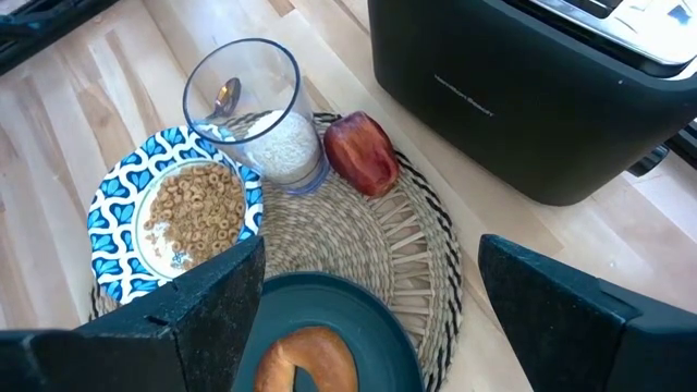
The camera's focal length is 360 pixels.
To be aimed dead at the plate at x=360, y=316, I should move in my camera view down.
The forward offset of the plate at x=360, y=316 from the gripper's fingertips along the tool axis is sixteen centimetres.
